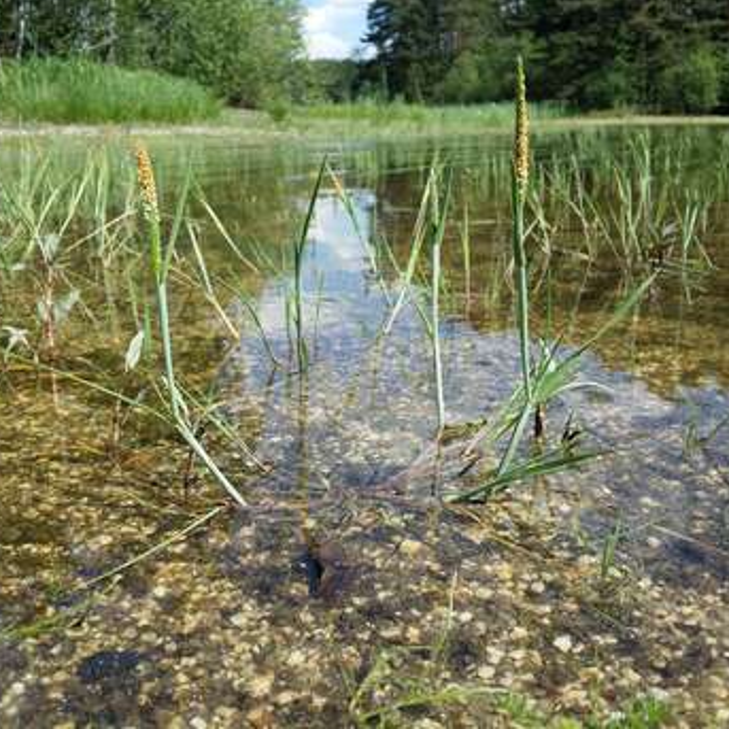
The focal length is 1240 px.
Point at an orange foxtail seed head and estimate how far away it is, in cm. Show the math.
Position in the image: (521, 126)
Opposite edges: (521, 58), (523, 185)
Size in the image = √((523 - 521)² + (185 - 58)²) = 127 px
Actual size ≈ 4.5 cm
Distance from the camera = focal length · actual size / size in the image = 1240 · 4.5 / 127 = 43.9 cm
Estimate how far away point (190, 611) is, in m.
0.486
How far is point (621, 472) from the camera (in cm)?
59.6
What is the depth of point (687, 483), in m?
0.581
